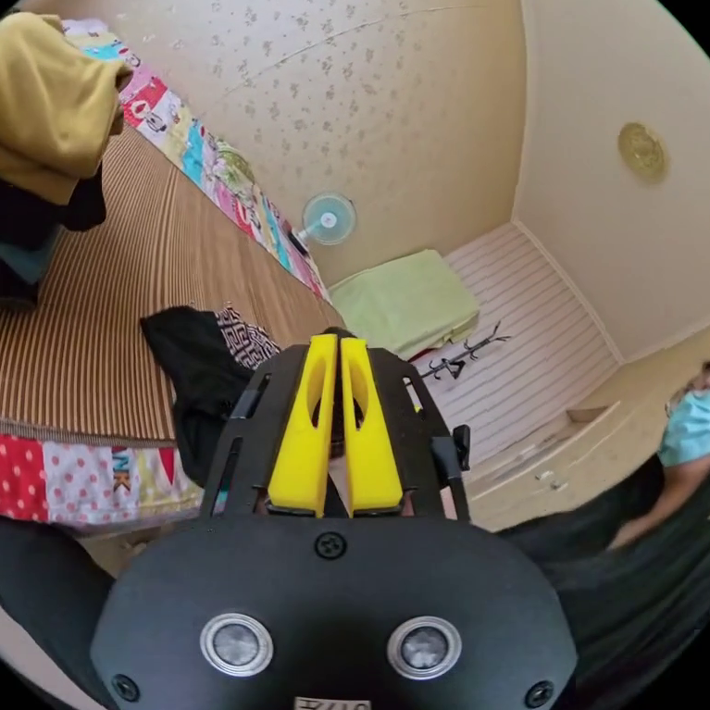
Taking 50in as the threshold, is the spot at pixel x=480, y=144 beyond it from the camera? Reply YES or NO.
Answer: YES
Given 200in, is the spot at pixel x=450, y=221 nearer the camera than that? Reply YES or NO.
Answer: YES
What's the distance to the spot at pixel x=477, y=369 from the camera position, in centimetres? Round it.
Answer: 246cm
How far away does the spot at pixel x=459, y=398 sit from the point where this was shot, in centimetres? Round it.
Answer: 246cm
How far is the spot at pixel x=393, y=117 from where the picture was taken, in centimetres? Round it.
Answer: 125cm
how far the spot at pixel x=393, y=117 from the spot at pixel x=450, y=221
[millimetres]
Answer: 1296mm
